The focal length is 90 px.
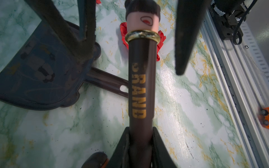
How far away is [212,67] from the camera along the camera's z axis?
0.781 ft

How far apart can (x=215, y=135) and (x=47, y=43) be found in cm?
38.6

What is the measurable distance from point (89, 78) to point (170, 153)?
20.0 cm

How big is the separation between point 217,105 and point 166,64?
144 mm

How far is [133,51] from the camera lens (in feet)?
0.236

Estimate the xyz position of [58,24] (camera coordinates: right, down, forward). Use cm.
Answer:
(-5.2, -3.1, 5.9)

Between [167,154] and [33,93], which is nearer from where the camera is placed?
[167,154]

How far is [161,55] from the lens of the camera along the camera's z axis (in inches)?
8.86

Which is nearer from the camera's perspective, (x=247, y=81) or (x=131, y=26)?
(x=131, y=26)

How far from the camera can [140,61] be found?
0.230 feet

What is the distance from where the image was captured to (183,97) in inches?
8.12

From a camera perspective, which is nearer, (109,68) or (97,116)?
(97,116)

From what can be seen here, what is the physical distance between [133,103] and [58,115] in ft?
0.562

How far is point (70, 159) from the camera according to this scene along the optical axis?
151mm

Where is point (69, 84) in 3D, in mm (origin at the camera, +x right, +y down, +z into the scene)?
(-132, 12, 175)

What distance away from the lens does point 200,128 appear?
194mm

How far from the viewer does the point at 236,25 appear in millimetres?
268

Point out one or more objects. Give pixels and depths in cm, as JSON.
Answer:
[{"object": "brush", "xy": [142, 81], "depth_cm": 7.0}]
